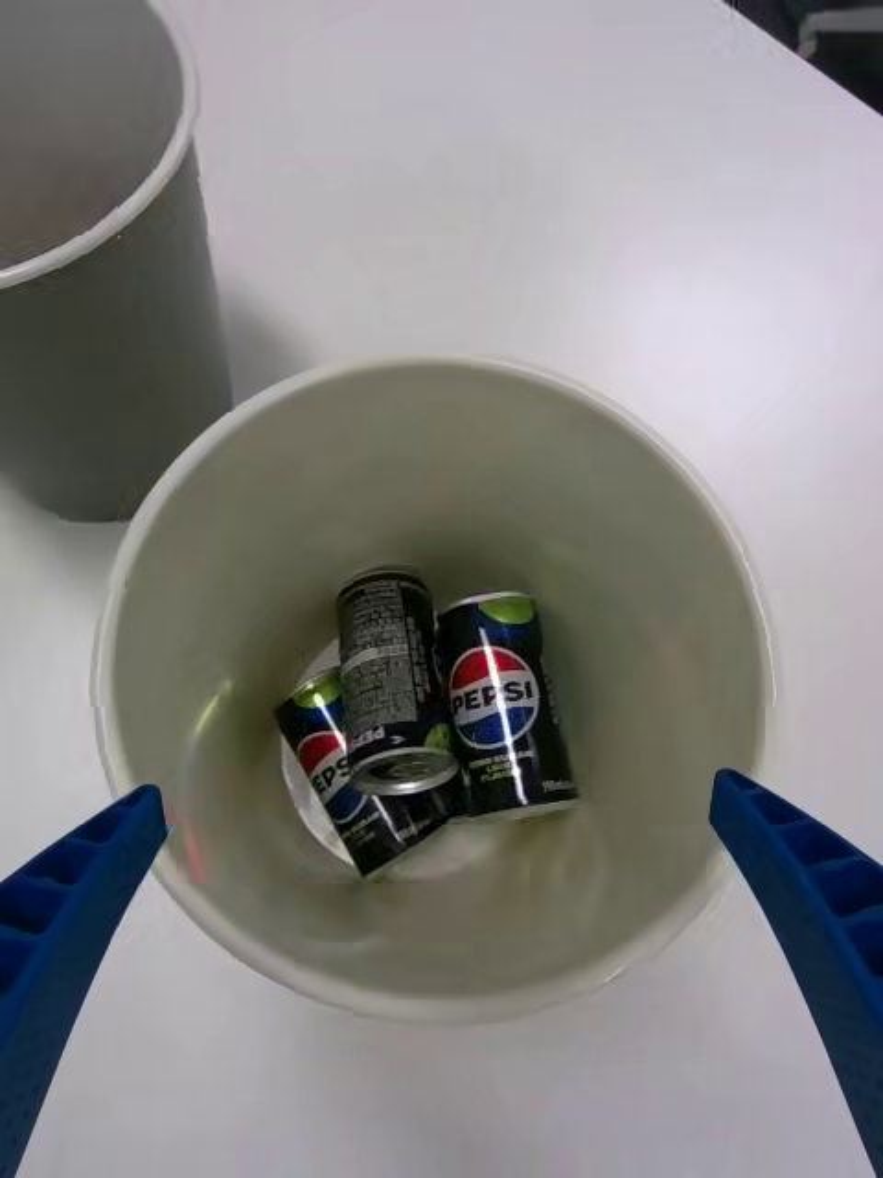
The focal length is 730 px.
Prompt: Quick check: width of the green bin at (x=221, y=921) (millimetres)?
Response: Roughly 204 mm.

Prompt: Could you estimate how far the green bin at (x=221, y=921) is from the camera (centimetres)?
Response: Roughly 18.8 cm.

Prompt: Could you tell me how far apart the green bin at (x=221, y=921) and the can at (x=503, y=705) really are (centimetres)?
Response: Roughly 17.6 cm.

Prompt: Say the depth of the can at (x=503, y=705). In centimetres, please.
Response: Roughly 33.7 cm.

